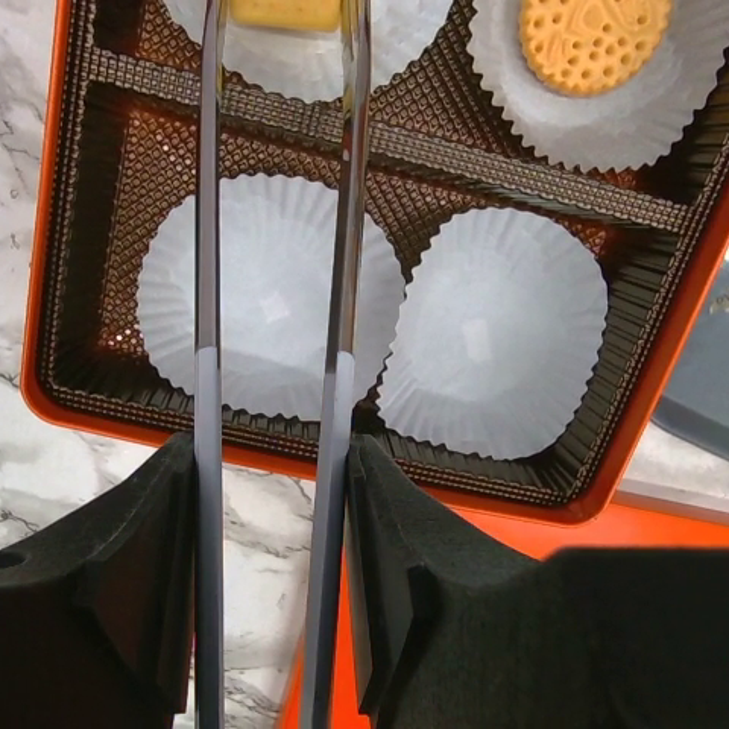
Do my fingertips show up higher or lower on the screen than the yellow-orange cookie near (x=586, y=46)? lower
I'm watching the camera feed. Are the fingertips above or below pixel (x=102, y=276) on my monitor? below
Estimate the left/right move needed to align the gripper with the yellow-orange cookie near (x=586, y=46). 10.0 cm right
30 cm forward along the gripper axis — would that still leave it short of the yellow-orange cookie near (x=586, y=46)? nope
